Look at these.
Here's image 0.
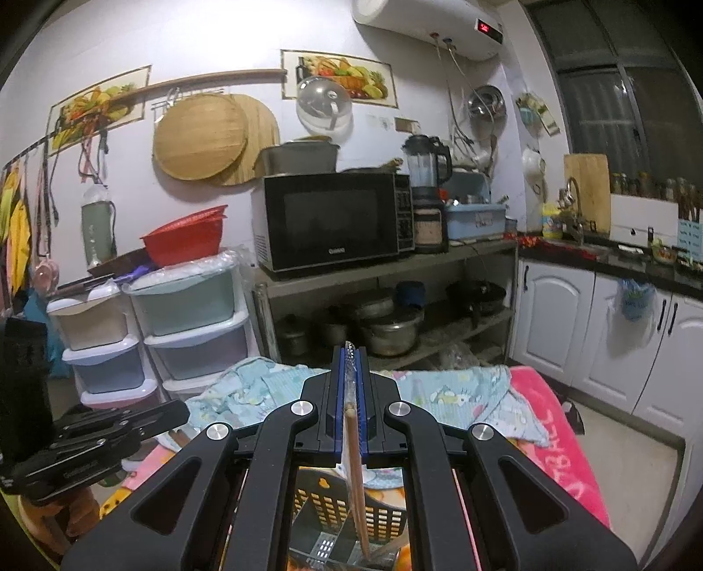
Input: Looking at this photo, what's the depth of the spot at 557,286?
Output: Maybe 37.9 in.
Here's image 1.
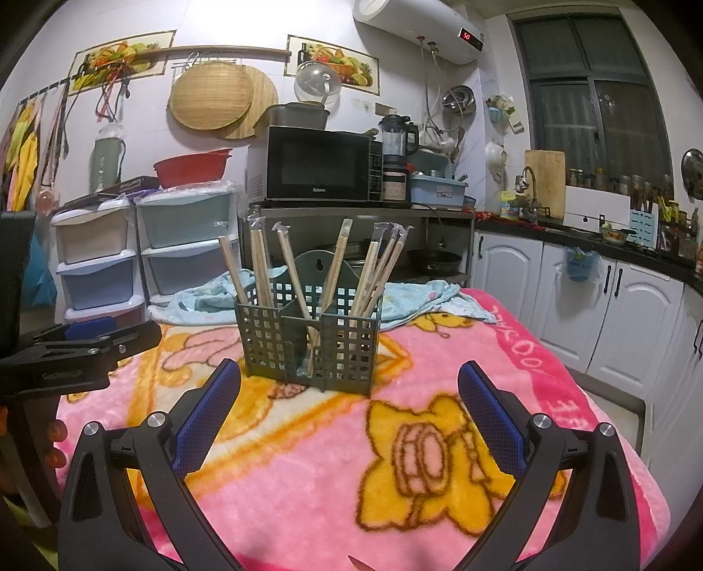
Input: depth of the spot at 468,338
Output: I'd say 17.4 in.
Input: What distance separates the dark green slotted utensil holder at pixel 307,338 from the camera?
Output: I'd estimate 12.1 in.
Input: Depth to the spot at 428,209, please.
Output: 46.6 in from the camera.
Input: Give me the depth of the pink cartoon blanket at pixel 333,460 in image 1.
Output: Depth: 8.5 in.
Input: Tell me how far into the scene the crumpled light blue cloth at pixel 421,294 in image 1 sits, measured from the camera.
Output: 23.1 in from the camera.
